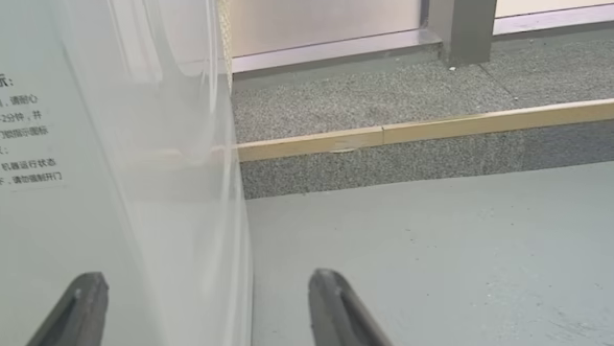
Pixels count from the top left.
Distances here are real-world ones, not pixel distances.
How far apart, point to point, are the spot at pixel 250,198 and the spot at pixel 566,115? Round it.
Approx. 22 inches.
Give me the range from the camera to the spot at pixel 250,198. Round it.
Approx. 39 inches.
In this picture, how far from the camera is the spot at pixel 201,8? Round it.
Approx. 18 inches.
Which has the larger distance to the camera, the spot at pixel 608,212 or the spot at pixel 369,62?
The spot at pixel 369,62.
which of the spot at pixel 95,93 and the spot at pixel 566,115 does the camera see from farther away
The spot at pixel 566,115.
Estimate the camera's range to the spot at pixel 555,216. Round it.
Approx. 35 inches.
